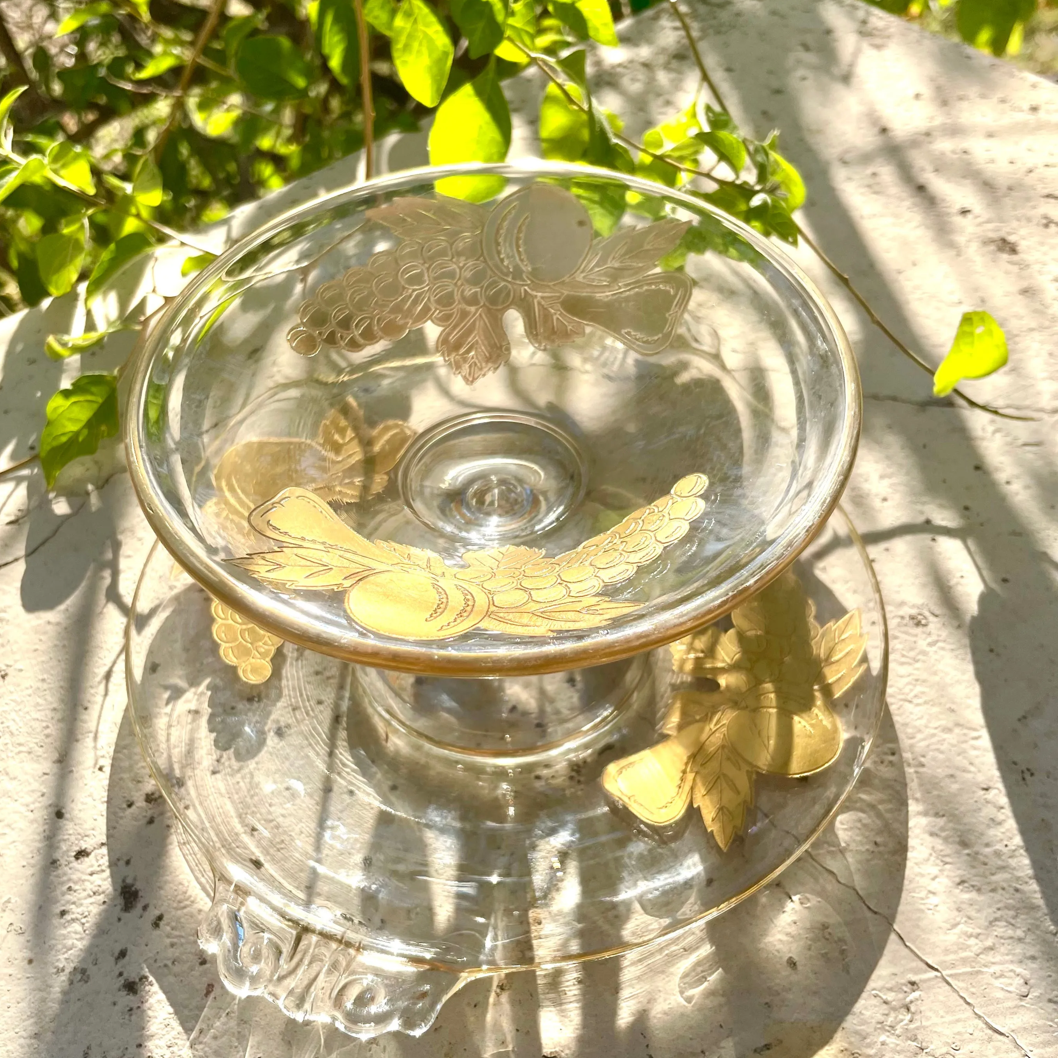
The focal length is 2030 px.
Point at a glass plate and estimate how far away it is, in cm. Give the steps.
Position in the image: (454, 806)
Edge pixels: (178, 819), (856, 775)
Size in pixels = sqrt((856 - 178)^2 + (819 - 775)^2) = 679 px
Real size ≈ 18.0 cm
Distance = focal length * real size / size in pixels = 2030 * 18.0 / 679 = 53.8 cm
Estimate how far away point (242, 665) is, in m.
0.578
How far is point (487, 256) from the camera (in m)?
0.593
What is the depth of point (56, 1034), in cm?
51.3
